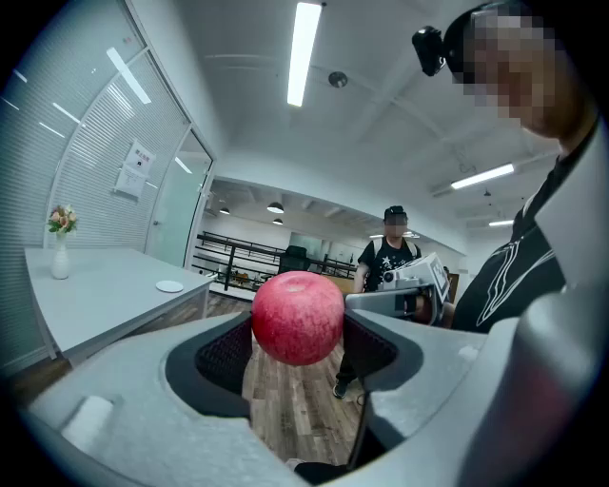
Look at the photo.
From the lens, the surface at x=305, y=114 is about 93.4 inches away.
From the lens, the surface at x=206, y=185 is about 87.5 inches away.
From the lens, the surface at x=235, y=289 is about 105.0 inches away.
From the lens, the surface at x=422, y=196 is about 131.4 inches away.
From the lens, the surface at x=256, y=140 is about 101.3 inches away.
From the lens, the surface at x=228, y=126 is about 86.8 inches away.
